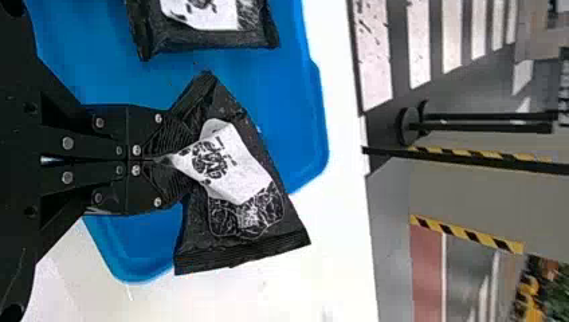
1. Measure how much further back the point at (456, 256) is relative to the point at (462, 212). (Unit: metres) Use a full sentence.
Relative to the camera, the point at (456, 256) is deeper than the point at (462, 212) by 1.53 meters.
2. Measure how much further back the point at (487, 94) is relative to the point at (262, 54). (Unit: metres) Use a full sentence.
Relative to the camera, the point at (487, 94) is deeper than the point at (262, 54) by 3.76 meters.
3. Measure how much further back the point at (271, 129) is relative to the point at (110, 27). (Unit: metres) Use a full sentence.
Relative to the camera, the point at (271, 129) is deeper than the point at (110, 27) by 0.11 meters.
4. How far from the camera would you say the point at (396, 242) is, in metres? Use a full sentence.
Looking through the camera, the point at (396, 242) is about 2.47 meters away.
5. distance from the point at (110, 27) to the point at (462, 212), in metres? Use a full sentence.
The point at (110, 27) and the point at (462, 212) sit about 2.57 meters from each other.
